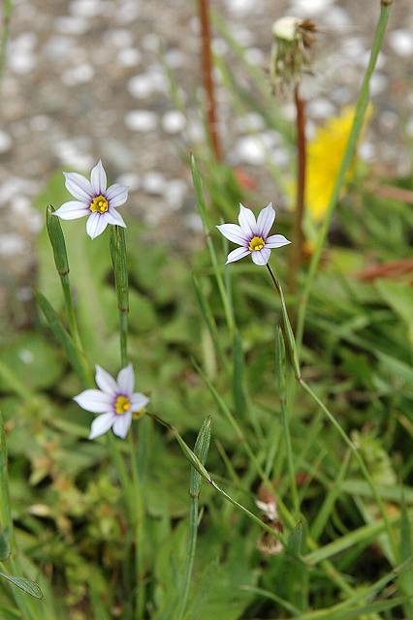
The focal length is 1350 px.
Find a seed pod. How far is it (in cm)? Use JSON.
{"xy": [290, 51], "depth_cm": 31.2}
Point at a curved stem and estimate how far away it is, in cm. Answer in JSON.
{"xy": [299, 187], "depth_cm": 35.0}
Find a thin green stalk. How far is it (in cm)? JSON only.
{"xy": [122, 339], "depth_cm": 27.6}
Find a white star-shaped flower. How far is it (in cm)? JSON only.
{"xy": [93, 201], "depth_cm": 25.5}
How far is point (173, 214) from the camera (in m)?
0.458
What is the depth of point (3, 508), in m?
0.274
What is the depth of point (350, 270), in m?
0.408
